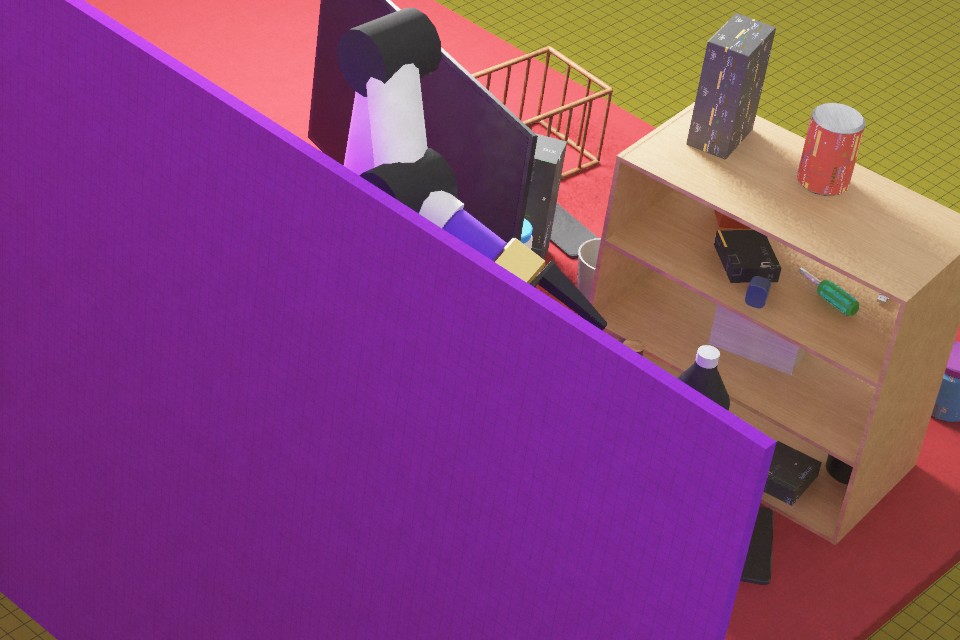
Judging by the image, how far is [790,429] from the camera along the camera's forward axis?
331.3cm

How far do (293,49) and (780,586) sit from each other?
4.868 feet

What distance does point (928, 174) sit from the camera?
5.34 meters

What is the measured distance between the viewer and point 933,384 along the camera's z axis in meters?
3.39

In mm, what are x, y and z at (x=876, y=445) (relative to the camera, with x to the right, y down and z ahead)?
(551, 174, 3293)

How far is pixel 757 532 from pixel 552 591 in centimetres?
49.5

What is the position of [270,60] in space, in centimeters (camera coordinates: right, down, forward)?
(-37.1, -45.9, 419.3)

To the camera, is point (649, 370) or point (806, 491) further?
point (806, 491)

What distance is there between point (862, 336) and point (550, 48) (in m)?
1.00

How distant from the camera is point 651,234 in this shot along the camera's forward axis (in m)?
3.40

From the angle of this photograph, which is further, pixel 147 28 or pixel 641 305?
pixel 147 28

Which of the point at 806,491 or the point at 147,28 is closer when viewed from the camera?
the point at 806,491

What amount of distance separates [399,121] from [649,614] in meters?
0.72

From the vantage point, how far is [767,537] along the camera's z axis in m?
3.34

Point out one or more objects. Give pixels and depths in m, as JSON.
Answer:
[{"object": "can", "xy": [830, 149], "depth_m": 3.221}, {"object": "screwdriver", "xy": [833, 294], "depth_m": 3.299}]

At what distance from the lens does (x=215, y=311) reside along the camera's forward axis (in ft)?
10.54

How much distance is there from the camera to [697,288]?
130.14 inches

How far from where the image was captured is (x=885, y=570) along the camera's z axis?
3.33 meters
